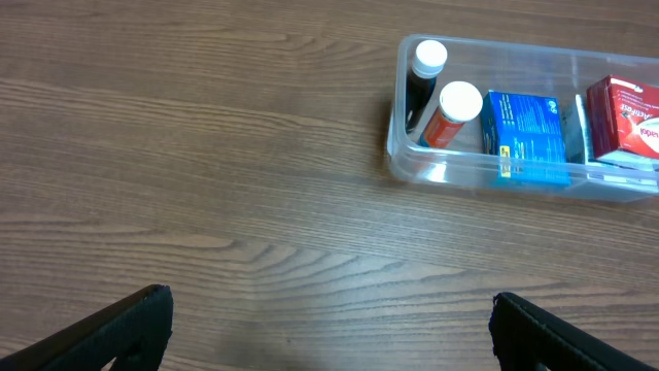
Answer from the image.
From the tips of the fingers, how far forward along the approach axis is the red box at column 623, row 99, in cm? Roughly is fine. About 28 centimetres.
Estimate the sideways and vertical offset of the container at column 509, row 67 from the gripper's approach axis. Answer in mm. Right 194 millimetres / up 29 millimetres.
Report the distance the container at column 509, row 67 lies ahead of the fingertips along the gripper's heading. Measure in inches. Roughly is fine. About 12 inches.
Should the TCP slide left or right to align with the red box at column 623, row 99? Right.
